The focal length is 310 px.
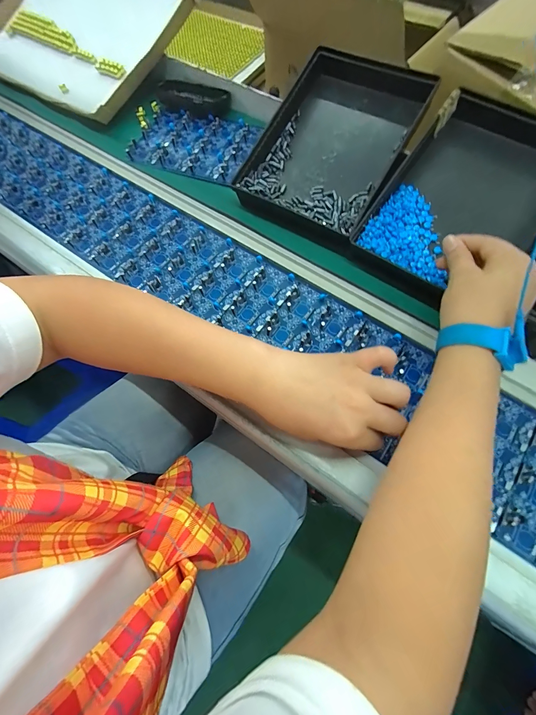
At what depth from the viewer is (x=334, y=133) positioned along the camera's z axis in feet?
1.322

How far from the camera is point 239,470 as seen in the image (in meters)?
0.424

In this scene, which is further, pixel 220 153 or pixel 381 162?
pixel 220 153

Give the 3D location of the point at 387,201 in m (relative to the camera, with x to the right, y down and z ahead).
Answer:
(0.143, -0.185, 0.368)

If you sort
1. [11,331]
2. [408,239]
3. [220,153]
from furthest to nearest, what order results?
[220,153] → [408,239] → [11,331]

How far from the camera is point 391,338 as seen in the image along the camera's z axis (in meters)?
0.353

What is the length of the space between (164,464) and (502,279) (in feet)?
1.569

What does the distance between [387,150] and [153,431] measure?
1.648ft

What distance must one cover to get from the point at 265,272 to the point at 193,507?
28.1cm

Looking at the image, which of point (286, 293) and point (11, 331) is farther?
point (286, 293)

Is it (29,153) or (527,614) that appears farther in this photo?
(29,153)

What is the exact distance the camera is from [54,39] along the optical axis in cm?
50.4

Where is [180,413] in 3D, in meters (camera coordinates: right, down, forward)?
(-0.145, 0.092, 0.510)

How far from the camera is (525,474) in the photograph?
11.48 inches

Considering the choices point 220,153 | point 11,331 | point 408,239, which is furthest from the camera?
point 220,153

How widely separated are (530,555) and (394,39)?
63.6 centimetres

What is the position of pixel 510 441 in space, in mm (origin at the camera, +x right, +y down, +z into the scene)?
(239, 83, 306)

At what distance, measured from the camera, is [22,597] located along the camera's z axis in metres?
0.184

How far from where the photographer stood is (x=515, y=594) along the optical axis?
0.823 feet

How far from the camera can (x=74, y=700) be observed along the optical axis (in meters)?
0.174

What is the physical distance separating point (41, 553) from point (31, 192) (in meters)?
0.480

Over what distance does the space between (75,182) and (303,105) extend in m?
0.346

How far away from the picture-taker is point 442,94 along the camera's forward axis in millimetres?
367
